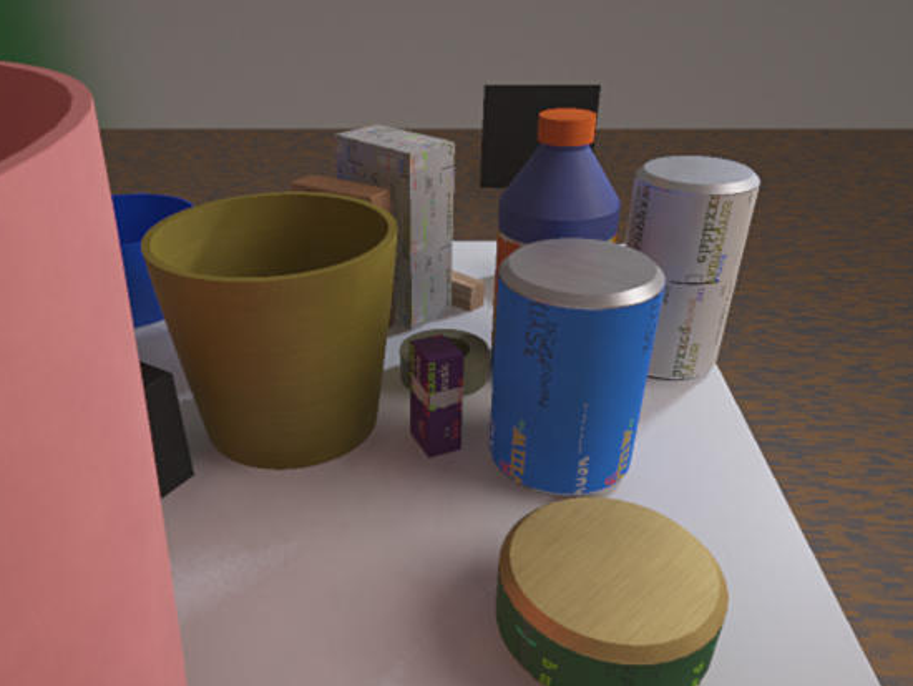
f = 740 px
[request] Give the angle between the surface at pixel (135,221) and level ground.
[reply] about 85°
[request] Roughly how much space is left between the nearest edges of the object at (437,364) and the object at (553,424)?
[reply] about 0.015 metres
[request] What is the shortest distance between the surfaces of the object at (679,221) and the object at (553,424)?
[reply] about 0.065 metres
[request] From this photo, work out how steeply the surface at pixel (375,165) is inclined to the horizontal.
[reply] about 90°
